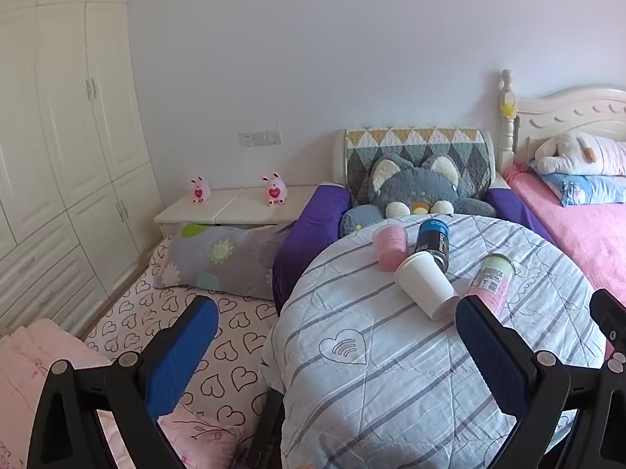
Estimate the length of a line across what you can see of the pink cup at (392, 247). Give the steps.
Actual span ≈ 6.0 cm
Opposite edges: (376, 252), (408, 243)
Span in pixels = sqrt((408 - 376)^2 + (252 - 243)^2) = 33 px
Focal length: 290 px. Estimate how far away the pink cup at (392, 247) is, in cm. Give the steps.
Distance from the camera = focal length * actual span / span in pixels = 290 * 6.0 / 33 = 52.7 cm
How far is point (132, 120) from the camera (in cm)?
157.2
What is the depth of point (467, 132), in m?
1.228
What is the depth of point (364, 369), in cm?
33.4
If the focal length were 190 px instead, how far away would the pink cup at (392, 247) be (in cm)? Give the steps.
Distance from the camera = focal length * actual span / span in pixels = 190 * 6.0 / 33 = 34.5 cm
